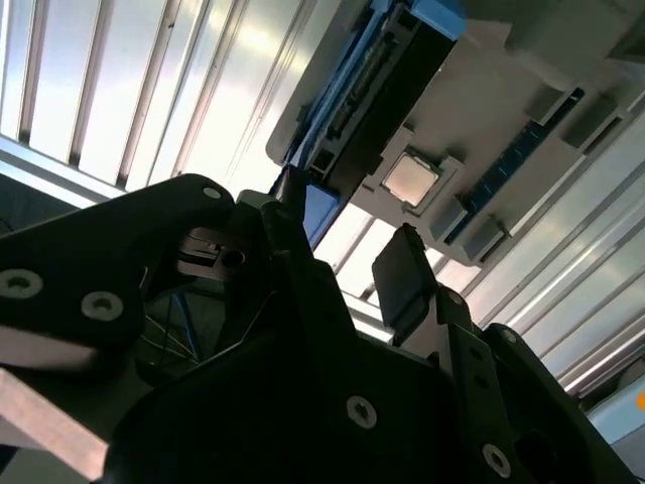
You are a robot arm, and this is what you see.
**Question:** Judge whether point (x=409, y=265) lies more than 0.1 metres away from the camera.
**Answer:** Yes.

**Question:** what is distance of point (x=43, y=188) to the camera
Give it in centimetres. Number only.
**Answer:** 33.9

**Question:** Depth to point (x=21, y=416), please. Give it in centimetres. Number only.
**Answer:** 6.4

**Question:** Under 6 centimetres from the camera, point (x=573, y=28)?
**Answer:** No.

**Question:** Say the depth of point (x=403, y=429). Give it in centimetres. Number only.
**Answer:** 7.5

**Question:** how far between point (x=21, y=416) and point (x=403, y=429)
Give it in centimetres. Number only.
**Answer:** 6.5

